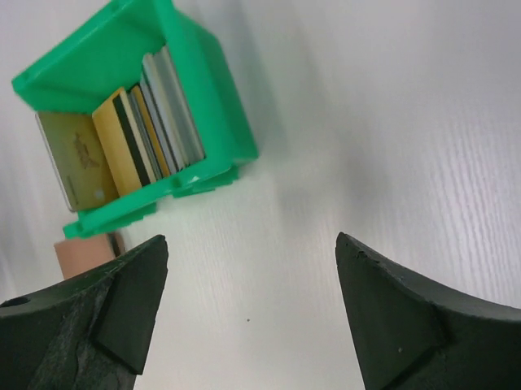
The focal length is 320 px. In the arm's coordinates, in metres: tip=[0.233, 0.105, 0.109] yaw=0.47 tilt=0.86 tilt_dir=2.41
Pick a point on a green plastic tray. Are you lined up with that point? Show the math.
Green plastic tray: at (98, 60)
Spot straight below the gripper: (304, 214)
Offset right in the image ≈ -0.132 m
Offset up in the image ≈ 0.109 m
Image right, in the arm's axes = (cos(yaw), sin(yaw)) = (cos(0.47), sin(0.47)) = (0.892, 0.453)
Image up, in the arm's axes = (-sin(yaw), cos(yaw)) = (-0.453, 0.892)
Move = offset right × image right + offset up × image up = -0.132 × (0.892, 0.453) + 0.109 × (-0.453, 0.892) = (-0.167, 0.037) m
Target = tip + move = (0.233, 0.105) + (-0.167, 0.037) = (0.066, 0.142) m
Length of the move = √((-0.167)² + 0.037²) = 0.171 m
Lined up (within 0.02 m)? 0.171 ≥ 0.02, so no
